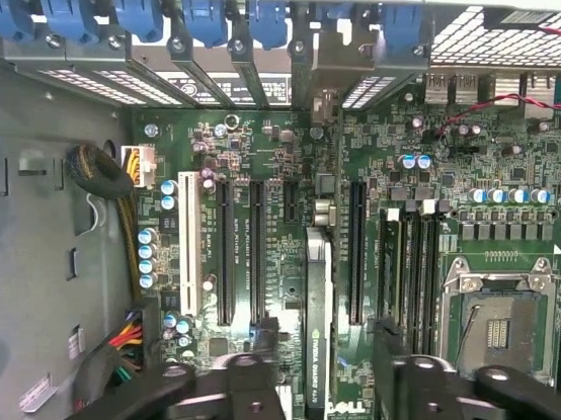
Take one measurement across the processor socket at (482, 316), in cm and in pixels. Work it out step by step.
Actual span ≈ 7.7 cm
Opposite edges: (440, 314), (552, 320)
Span in pixels = √((552 − 440)² + (320 − 314)²) = 112 px
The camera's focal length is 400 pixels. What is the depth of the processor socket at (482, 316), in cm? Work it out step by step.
Distance from the camera = focal length × actual span / span in pixels = 400 × 7.7 / 112 = 27.5 cm
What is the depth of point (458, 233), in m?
0.254
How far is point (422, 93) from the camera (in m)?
0.240
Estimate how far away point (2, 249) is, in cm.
14.2
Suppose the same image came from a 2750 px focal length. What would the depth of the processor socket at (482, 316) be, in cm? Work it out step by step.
Distance from the camera = focal length × actual span / span in pixels = 2750 × 7.7 / 112 = 189.1 cm
